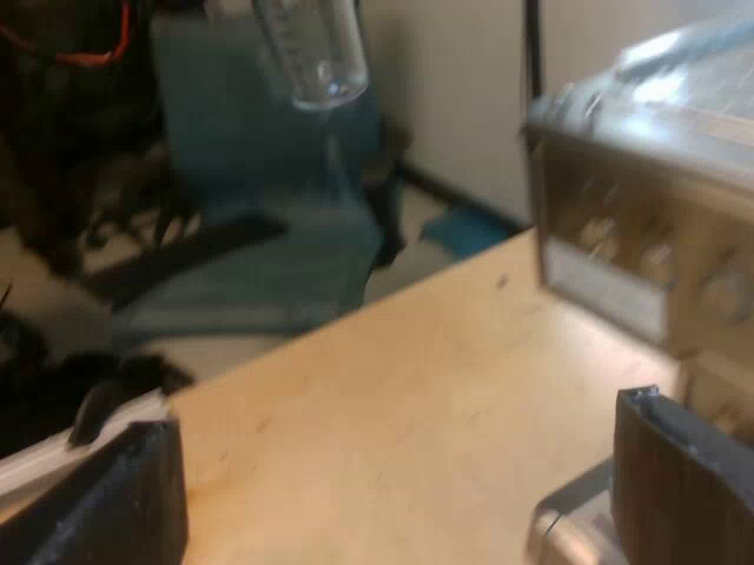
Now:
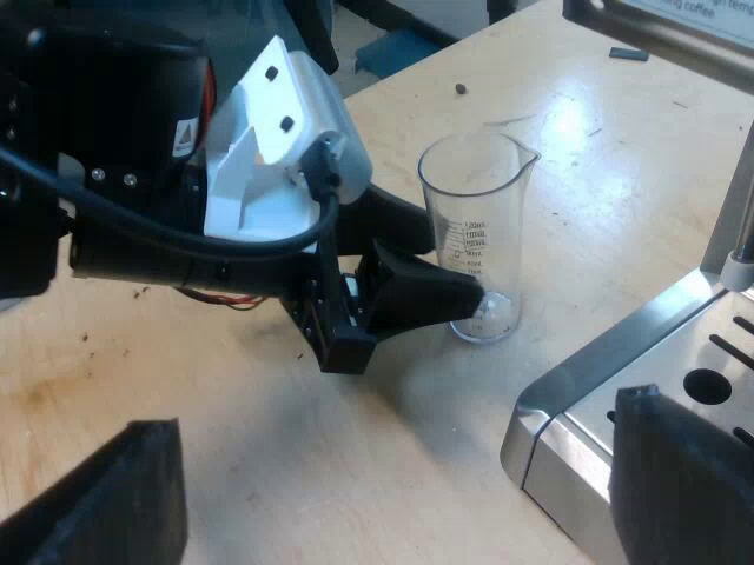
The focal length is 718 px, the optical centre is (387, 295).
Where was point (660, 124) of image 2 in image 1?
hidden
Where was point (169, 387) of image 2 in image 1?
[283, 498]
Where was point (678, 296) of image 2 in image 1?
hidden
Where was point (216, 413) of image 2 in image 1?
[317, 519]
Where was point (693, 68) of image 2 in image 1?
[599, 321]
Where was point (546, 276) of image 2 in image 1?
[563, 428]
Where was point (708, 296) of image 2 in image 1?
hidden
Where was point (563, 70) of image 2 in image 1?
hidden
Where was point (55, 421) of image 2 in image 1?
[202, 520]
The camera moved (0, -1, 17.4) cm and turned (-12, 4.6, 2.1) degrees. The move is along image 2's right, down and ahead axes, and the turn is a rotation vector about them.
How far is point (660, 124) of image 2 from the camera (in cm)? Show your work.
Same point in image 1: hidden, so can't triangulate
Depth: about 52.9 cm
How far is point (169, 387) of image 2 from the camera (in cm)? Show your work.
Same point in image 1: (283, 498)
Lens distortion: small
With the camera's turn undone = (283, 498) rotated by (12, -4.6, -2.1) degrees = (233, 349)
Disparity in x = 233 - 169 = 64 px
Pixels from centre = 233 - 387 = -154 px
Depth = (focal length * move right - pixels from centre * move ahead) / disparity = (718 * 0 - (-154) * 17.4) / 64 = (0 - (-2679.6)) / 64 = 2679.6 / 64 = 41.9 cm
